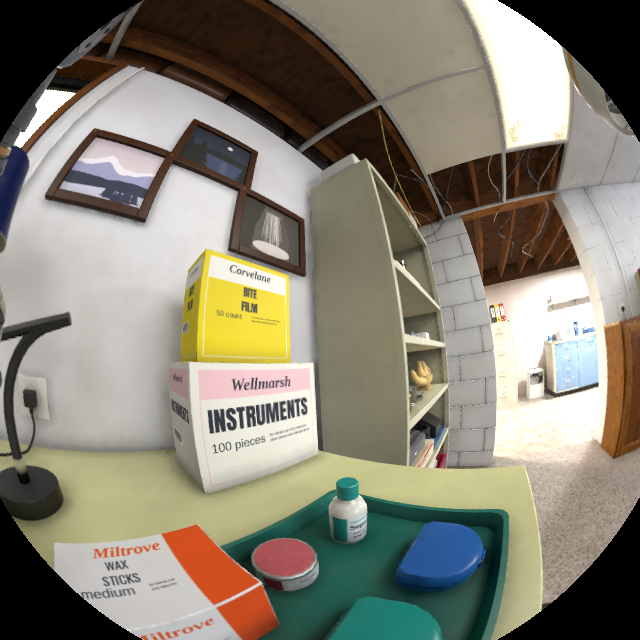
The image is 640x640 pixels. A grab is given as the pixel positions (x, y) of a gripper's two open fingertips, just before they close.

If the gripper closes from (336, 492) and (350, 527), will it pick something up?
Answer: Yes

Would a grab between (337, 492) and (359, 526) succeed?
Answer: Yes

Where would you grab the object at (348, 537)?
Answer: [[320, 510], [373, 500]]

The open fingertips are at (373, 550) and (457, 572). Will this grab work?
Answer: No

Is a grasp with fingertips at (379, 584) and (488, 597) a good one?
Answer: No

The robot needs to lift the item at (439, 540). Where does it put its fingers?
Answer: [[398, 556], [493, 562]]

